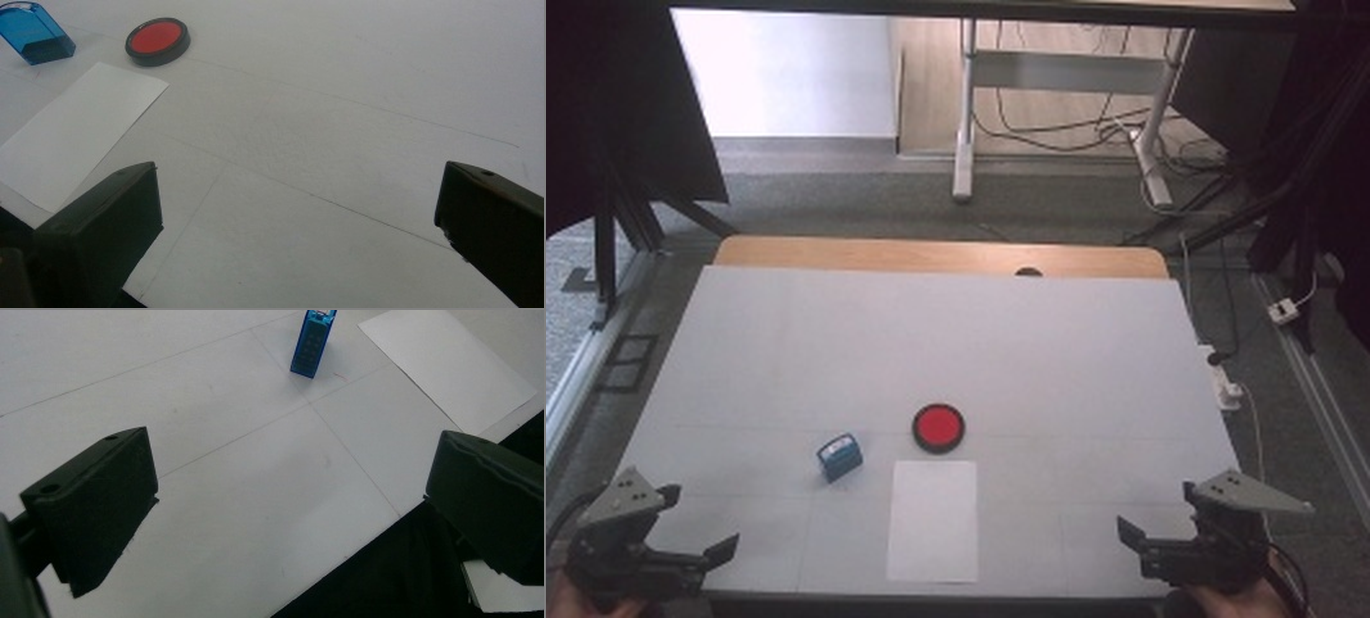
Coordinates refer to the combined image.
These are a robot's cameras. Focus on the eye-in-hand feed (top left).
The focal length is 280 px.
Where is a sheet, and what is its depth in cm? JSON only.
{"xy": [76, 130], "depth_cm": 25.4}
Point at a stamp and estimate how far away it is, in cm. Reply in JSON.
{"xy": [33, 33], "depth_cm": 29.2}
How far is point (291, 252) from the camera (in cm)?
17.5
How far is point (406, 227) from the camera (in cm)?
17.4
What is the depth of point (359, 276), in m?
0.16
